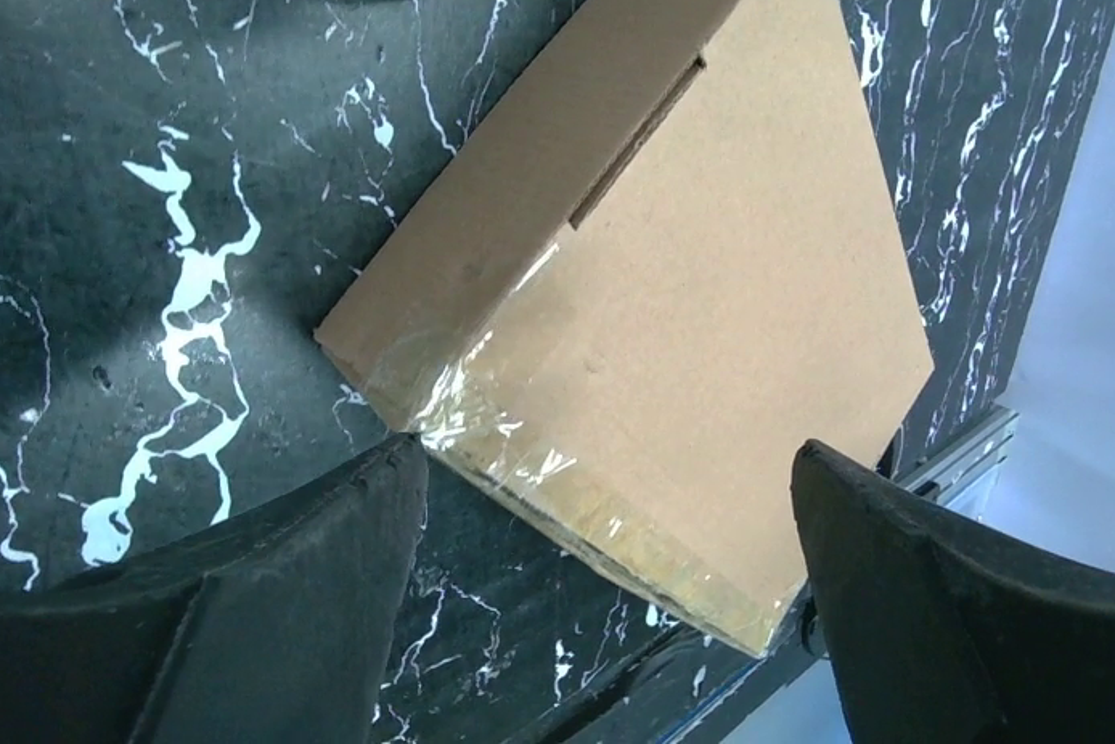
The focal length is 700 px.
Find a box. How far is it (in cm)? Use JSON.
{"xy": [627, 314], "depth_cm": 19.7}
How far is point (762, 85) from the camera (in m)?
0.204
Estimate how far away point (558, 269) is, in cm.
17.4
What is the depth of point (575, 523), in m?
0.210
